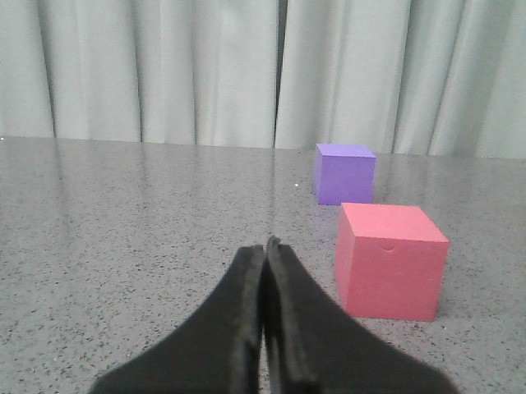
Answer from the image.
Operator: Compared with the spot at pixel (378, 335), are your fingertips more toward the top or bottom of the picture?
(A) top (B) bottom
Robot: A
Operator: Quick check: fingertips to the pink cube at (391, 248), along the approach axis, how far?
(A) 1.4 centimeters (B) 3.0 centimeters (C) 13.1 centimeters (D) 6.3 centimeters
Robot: C
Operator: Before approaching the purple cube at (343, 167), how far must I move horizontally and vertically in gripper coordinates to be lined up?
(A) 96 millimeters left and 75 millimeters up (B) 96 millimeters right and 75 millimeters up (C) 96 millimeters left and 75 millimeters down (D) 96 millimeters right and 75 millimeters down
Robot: D
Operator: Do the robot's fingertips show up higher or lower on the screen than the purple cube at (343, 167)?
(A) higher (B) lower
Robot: B
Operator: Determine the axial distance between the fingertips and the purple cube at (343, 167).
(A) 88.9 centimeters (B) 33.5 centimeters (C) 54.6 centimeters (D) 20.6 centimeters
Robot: B
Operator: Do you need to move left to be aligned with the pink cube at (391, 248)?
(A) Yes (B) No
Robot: B
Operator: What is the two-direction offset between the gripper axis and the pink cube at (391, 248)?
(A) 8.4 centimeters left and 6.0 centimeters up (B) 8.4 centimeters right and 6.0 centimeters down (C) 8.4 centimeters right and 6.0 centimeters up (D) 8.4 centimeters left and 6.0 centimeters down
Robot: B
